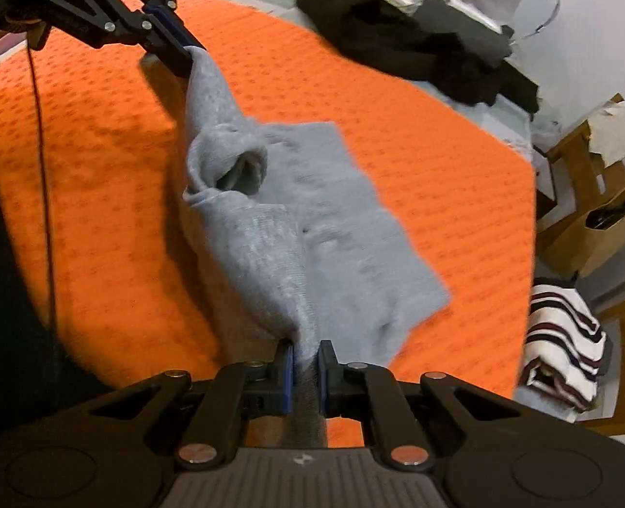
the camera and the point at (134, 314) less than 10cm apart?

no

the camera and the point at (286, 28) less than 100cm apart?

yes

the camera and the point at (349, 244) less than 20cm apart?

no

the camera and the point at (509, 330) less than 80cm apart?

yes

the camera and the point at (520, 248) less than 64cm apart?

yes

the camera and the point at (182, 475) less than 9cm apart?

yes

